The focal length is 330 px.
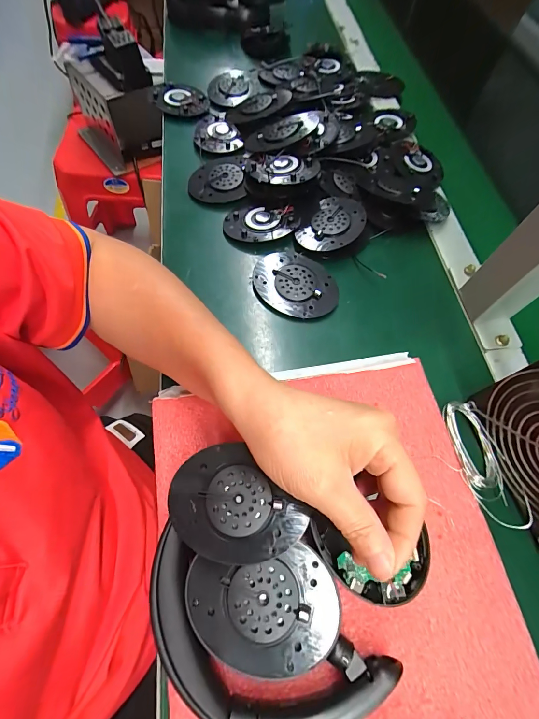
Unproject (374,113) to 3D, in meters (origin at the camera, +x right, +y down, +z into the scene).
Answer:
(0.142, -0.335, 0.455)

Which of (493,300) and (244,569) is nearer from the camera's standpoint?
(244,569)

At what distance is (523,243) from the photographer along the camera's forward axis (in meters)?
0.265

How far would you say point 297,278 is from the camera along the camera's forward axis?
0.325m

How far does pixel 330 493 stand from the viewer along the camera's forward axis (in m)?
0.161

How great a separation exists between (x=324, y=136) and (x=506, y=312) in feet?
0.878

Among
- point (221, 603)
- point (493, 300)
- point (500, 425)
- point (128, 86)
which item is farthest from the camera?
point (128, 86)

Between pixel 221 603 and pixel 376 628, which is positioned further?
pixel 376 628

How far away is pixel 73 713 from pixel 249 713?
0.627ft

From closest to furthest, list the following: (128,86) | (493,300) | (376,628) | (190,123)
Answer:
1. (376,628)
2. (493,300)
3. (190,123)
4. (128,86)

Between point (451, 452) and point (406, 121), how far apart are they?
439 millimetres

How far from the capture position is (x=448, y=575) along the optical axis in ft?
0.755

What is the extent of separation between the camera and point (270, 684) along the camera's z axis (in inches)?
7.84

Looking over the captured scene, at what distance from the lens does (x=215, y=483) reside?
212 millimetres

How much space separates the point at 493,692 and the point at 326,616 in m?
0.118

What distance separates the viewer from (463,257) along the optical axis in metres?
0.361

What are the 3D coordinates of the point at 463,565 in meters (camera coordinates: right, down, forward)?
(0.136, 0.144, 0.234)

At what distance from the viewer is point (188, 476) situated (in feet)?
0.709

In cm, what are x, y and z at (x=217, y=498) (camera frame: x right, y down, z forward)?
(-3.3, 8.7, 20.8)

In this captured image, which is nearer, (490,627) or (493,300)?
(490,627)

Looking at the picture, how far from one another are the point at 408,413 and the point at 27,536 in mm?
278

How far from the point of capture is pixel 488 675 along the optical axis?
208mm

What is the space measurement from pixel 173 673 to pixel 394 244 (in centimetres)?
39.7
